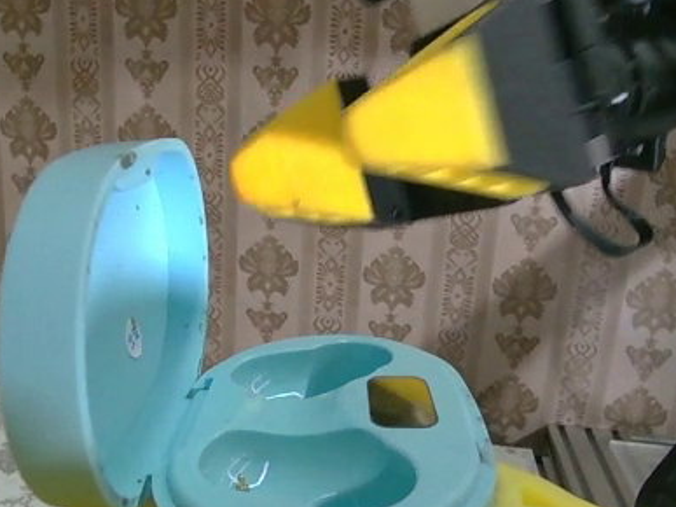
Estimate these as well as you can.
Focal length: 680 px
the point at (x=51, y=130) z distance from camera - 755 millimeters.
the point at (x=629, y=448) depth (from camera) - 735 millimeters.
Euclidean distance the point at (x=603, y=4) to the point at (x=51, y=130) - 643 millimeters.
